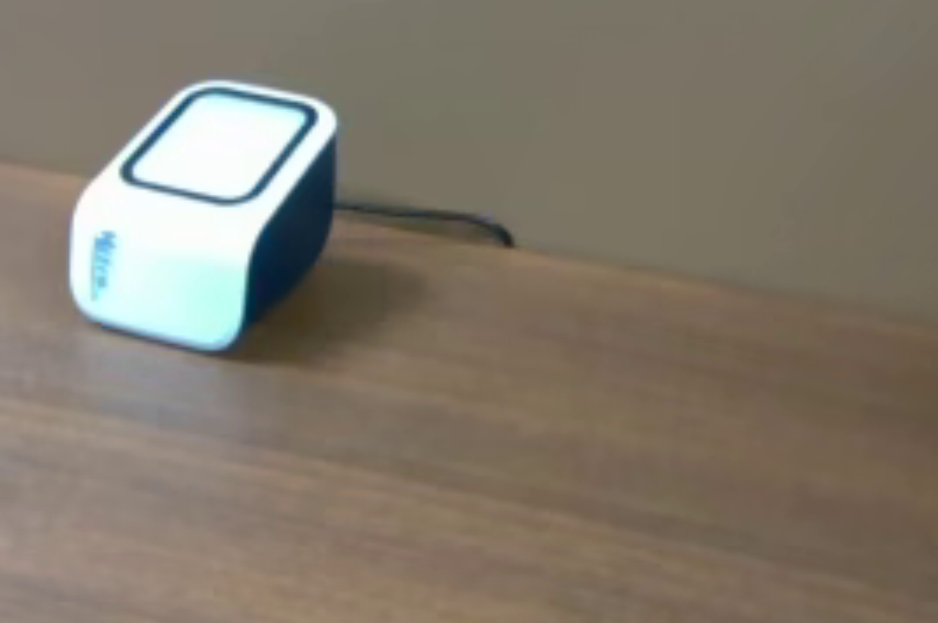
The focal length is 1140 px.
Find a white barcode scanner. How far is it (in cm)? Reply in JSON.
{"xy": [204, 211], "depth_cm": 49.6}
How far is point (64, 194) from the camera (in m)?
0.658
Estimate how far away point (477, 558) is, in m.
0.399
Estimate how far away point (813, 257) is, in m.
0.625
